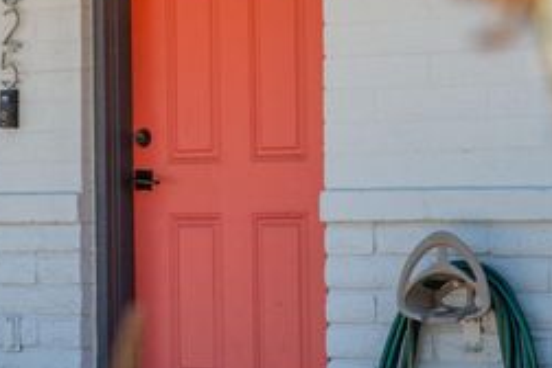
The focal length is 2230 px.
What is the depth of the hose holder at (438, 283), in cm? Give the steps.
Endpoints: (396, 291), (490, 290)
Real span ≈ 30.3 cm
Apparent span = √((490 - 396)² + (291 - 290)²) = 94 px
Depth = focal length × real span / apparent span = 2230 × 30.3 / 94 = 718.8 cm
